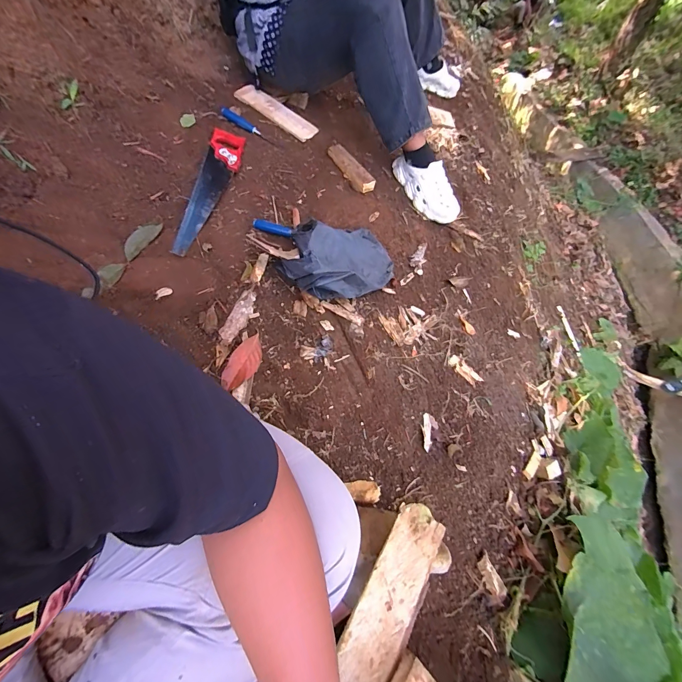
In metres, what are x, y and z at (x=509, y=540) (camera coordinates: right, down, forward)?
(0.343, 0.406, 0.678)

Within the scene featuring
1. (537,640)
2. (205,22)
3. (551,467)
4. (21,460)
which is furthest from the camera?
(205,22)

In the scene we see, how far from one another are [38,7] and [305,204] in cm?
68.9

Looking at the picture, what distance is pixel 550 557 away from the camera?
0.69 metres

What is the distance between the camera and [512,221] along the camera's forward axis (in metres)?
1.34

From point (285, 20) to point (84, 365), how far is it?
1190 millimetres

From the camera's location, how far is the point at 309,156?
1.03 metres

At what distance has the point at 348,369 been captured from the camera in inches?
27.55

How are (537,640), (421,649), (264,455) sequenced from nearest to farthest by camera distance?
(264,455) < (421,649) < (537,640)

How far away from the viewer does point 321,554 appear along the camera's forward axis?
35.3cm

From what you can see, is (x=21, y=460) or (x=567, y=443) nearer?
(x=21, y=460)

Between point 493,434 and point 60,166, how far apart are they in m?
1.12

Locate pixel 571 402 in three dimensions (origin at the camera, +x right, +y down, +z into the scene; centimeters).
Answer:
(89.1, 23.9, 129.2)

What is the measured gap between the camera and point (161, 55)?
0.96m

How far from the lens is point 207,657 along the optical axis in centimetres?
32.6

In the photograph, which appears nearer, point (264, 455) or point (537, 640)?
point (264, 455)

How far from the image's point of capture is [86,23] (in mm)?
818

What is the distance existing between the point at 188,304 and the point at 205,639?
0.57m

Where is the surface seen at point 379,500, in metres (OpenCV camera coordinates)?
(0.067, 0.282, 0.590)

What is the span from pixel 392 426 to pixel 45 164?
903mm

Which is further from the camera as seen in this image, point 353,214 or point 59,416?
point 353,214

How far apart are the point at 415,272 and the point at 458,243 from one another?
24.8 cm

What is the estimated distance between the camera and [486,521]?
65.9 cm
